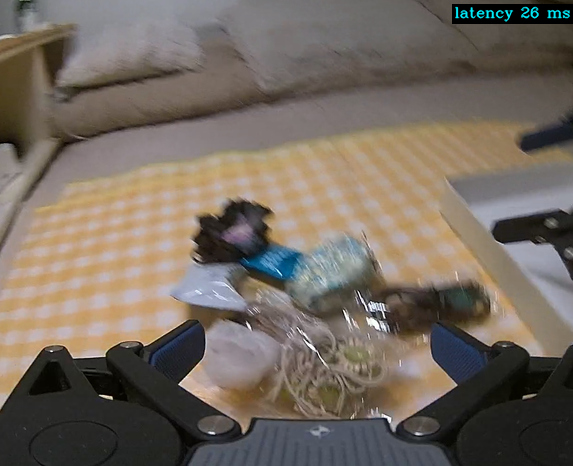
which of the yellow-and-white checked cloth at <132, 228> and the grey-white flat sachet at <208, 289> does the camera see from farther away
The yellow-and-white checked cloth.
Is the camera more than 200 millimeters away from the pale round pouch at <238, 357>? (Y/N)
Y.
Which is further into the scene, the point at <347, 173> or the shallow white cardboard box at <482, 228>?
The point at <347, 173>.
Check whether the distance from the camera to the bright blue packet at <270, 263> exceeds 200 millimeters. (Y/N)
Y.
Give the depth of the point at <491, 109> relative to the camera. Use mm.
704 millimeters.
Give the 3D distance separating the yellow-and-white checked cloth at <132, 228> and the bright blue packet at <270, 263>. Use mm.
215 millimeters.
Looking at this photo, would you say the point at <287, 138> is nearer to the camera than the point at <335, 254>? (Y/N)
N.
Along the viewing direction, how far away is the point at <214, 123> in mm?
737 millimeters.
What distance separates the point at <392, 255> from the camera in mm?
377 millimeters.
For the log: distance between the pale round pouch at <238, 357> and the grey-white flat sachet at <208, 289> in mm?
89 millimeters.
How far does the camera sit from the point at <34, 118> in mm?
676 millimeters.
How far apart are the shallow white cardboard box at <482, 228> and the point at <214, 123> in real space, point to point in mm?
601 millimeters.
